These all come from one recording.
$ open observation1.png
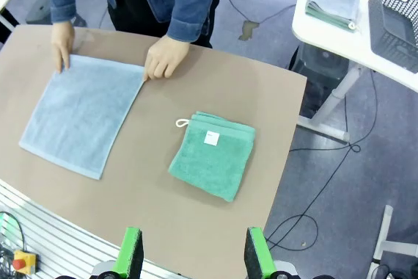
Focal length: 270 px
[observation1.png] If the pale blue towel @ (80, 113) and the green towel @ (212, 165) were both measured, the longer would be the pale blue towel.
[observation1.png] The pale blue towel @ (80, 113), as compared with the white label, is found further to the left in the image.
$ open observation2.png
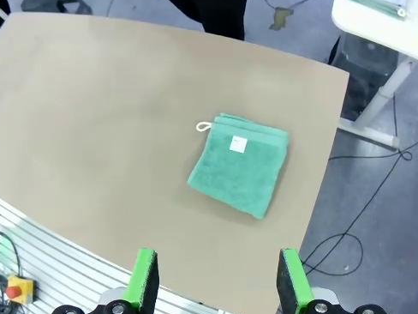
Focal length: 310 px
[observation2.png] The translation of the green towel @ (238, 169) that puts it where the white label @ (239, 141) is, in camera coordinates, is 0.5 centimeters to the right, 5.8 centimeters up and 1.6 centimeters forward.
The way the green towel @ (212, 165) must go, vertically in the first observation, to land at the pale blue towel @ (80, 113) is up.
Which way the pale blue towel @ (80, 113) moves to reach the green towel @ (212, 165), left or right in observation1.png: right.
